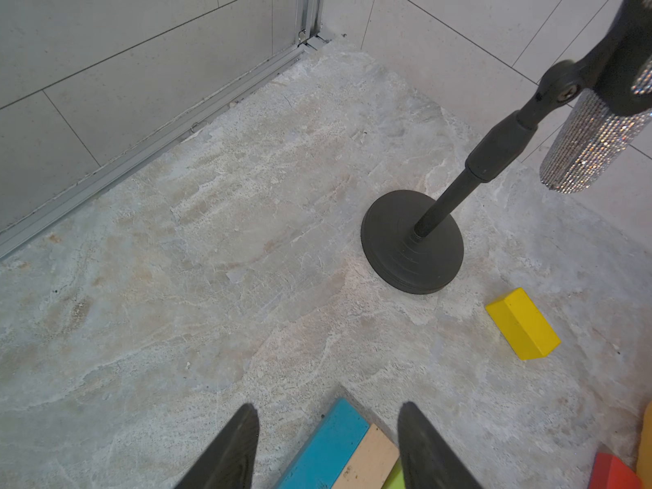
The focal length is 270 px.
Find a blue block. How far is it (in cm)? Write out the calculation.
Pixel: (314, 469)
Edges: (307, 441), (343, 467)
Span in pixels = sqrt((343 - 307)**2 + (467 - 441)**2) = 44 px
Real span ~ 3.0 cm
Distance = focal length * real span / span in pixels = 270 * 3.0 / 44 = 18.4 cm
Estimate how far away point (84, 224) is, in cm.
23.8
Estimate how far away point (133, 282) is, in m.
0.228
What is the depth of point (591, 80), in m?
0.138
